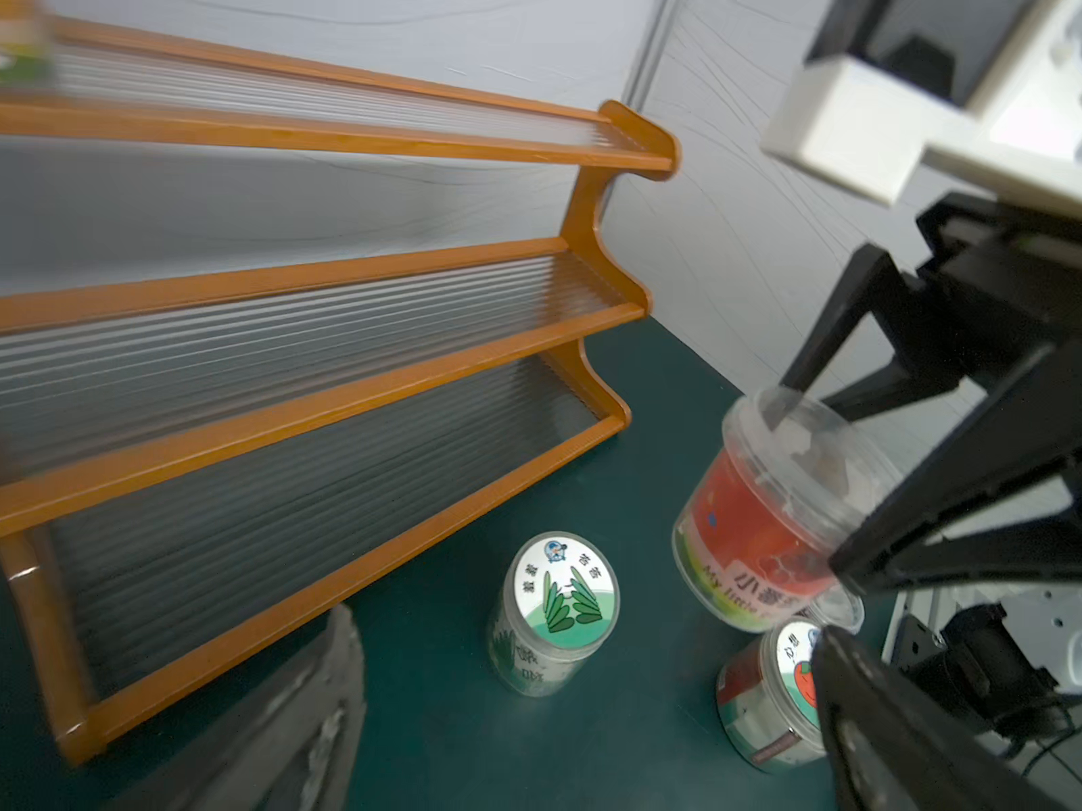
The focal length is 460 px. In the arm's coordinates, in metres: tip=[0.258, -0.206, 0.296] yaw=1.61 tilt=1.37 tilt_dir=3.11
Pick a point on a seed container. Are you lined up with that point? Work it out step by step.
Seed container: pixel (755, 534)
Where the gripper would land if lowered straight down: below the picture
Gap right in the picture ≈ 0.058 m
Gap up in the picture ≈ 0.044 m
Picture right, in the arm's axes = (cos(yaw), sin(yaw)) = (cos(1.61), sin(1.61)) = (-0.039, 0.999)
Picture up, in the arm's axes = (-sin(yaw), cos(yaw)) = (-0.999, -0.039)
Move = gap right * picture right + gap up * picture up = 0.058 * (-0.039, 0.999) + 0.044 * (-0.999, -0.039) = (-0.046, 0.056) m
Target = tip + move = (0.258, -0.206) + (-0.046, 0.056) = (0.212, -0.150) m
Distance to move = sqrt((-0.046)^2 + 0.056^2) = 0.072 m
Lined up (within 0.02 m)? 0.072 >= 0.02, so no
